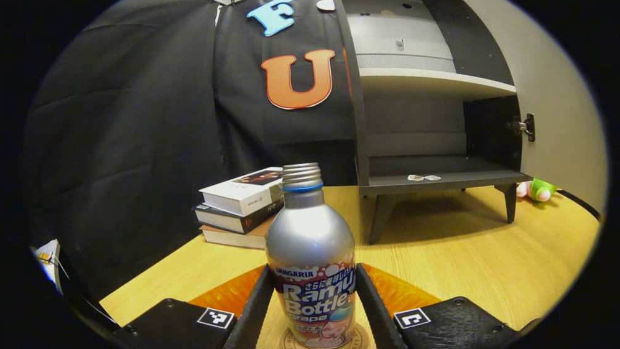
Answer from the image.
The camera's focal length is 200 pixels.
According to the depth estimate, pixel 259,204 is 37.4 cm from the camera.
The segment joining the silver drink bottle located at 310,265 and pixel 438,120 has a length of 56.1 cm.
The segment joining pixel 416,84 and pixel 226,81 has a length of 76.4 cm.
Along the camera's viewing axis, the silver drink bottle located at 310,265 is 9.7 cm out.
